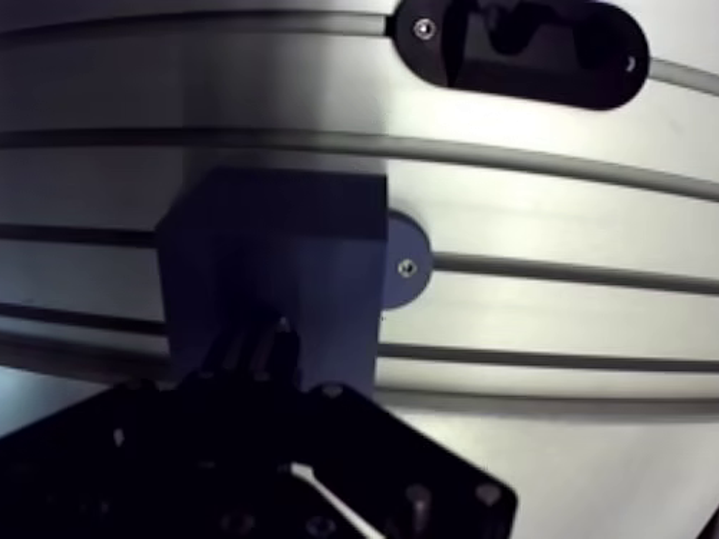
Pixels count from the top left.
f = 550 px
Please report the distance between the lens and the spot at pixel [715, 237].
The depth is 9.0 inches.
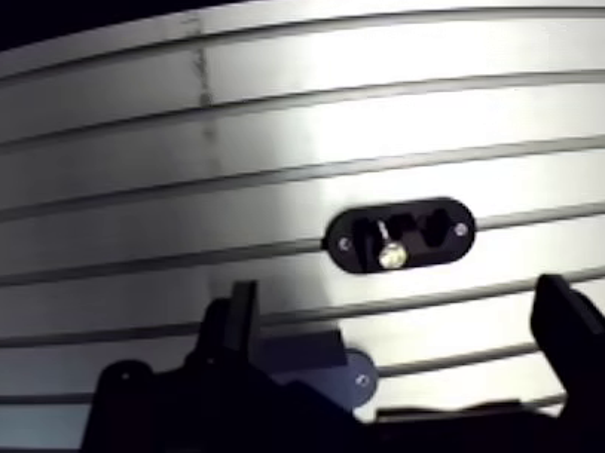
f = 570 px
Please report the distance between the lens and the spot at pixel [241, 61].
The depth is 14.8 inches.
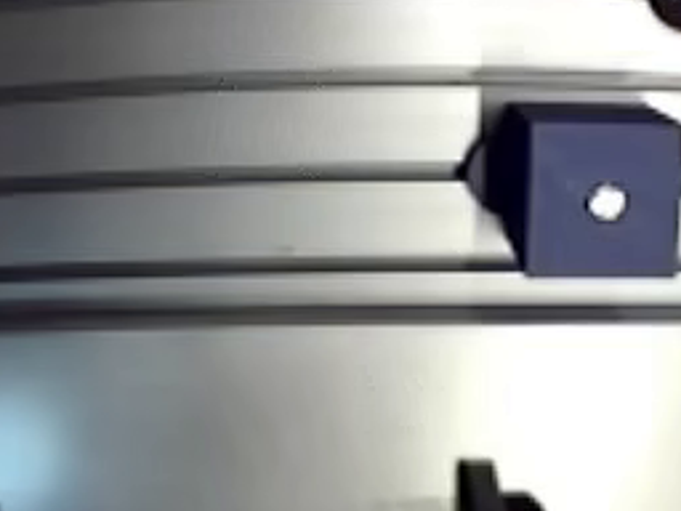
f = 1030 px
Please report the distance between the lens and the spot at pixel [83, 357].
The depth is 21.7 inches.
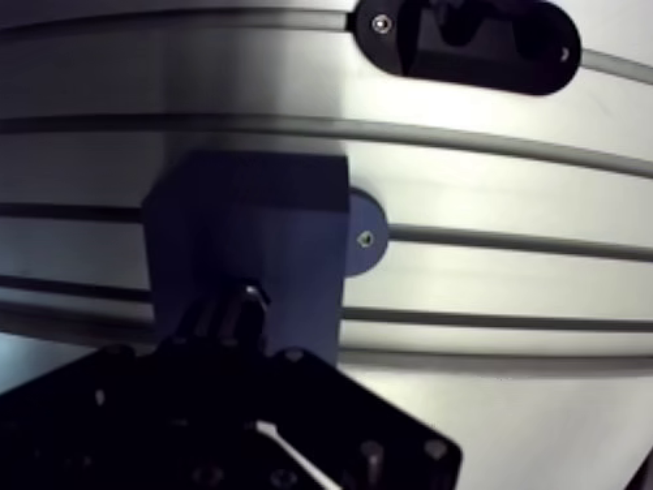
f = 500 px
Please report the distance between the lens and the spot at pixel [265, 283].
The depth is 7.2 inches.
